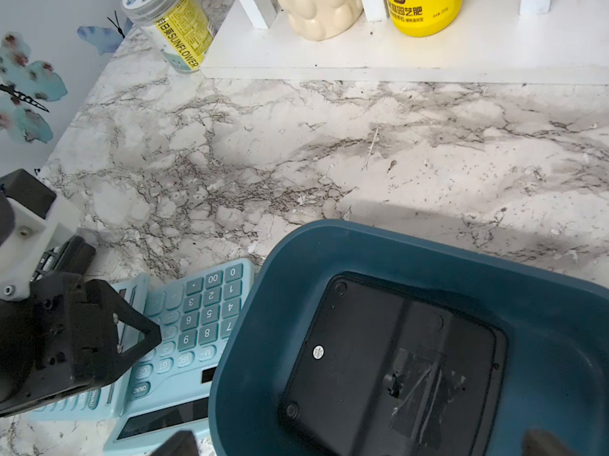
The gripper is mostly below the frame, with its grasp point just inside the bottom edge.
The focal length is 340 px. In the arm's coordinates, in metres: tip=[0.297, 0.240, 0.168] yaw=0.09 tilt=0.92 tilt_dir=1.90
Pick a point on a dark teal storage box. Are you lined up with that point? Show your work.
Dark teal storage box: pixel (594, 383)
Where the gripper would land if it went straight down: (415, 439)
Gap right in the image ≈ 0.111 m
Gap up in the image ≈ 0.031 m
Image right, in the arm's axes = (cos(yaw), sin(yaw)) = (cos(0.09), sin(0.09)) = (0.996, 0.090)
Image up, in the arm's axes = (-sin(yaw), cos(yaw)) = (-0.090, 0.996)
Move = gap right × image right + gap up × image up = 0.111 × (0.996, 0.090) + 0.031 × (-0.090, 0.996) = (0.108, 0.041) m
New position = tip + move = (0.297, 0.240) + (0.108, 0.041) = (0.405, 0.281) m
Length of the move = √(0.108² + 0.041²) = 0.116 m
Lined up (within 0.02 m)? 0.116 ≥ 0.02, so no
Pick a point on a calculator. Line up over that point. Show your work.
Calculator: pixel (195, 307)
Where the gripper would land if it went straight down: (415, 439)
Gap right in the image ≈ -0.193 m
Gap up in the image ≈ 0.096 m
Image right, in the arm's axes = (cos(yaw), sin(yaw)) = (cos(0.09), sin(0.09)) = (0.996, 0.090)
Image up, in the arm's axes = (-sin(yaw), cos(yaw)) = (-0.090, 0.996)
Move = gap right × image right + gap up × image up = -0.193 × (0.996, 0.090) + 0.096 × (-0.090, 0.996) = (-0.201, 0.078) m
New position = tip + move = (0.297, 0.240) + (-0.201, 0.078) = (0.096, 0.318) m
Length of the move = √((-0.201)² + 0.078²) = 0.216 m
Lined up before moving (within 0.02 m)? 0.216 ≥ 0.02, so no
